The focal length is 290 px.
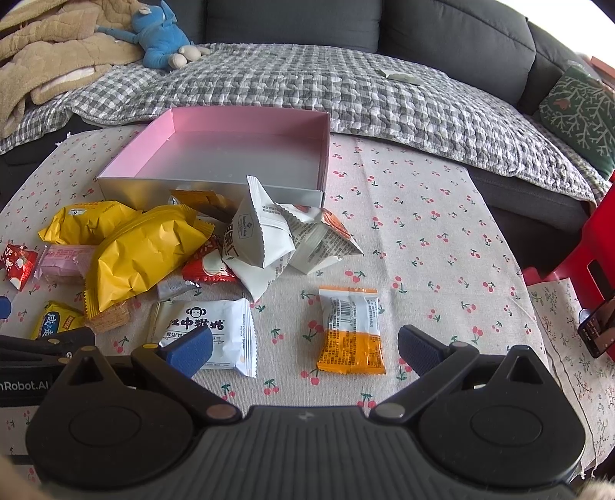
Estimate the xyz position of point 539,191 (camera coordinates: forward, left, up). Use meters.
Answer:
(0.431, -0.487, 0.145)

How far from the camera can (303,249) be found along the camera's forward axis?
218mm

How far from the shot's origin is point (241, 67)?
462mm

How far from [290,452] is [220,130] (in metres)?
0.446

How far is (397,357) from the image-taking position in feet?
0.678

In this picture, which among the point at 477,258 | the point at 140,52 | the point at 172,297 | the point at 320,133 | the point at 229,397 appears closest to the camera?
the point at 229,397

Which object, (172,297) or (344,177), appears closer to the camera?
(172,297)

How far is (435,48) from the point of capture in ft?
2.115

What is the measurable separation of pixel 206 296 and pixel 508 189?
55.8 centimetres

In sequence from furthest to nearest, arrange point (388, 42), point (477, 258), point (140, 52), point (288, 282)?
point (388, 42), point (140, 52), point (477, 258), point (288, 282)

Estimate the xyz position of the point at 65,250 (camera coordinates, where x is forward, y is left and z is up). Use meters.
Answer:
(0.213, 0.241, 0.011)

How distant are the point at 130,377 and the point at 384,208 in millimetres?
301

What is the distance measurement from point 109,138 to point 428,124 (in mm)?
556

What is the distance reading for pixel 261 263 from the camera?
0.563 ft

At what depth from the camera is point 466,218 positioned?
327 millimetres

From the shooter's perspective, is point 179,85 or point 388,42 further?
point 388,42

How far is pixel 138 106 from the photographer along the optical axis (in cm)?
40.6

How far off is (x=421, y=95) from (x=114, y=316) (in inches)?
21.68

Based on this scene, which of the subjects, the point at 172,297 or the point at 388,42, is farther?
the point at 388,42

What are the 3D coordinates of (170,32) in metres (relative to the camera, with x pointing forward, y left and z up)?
(0.524, 0.366, 0.623)

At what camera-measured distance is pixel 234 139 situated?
383 mm

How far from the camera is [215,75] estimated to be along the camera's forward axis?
1.413ft

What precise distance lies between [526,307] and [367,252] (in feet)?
0.659
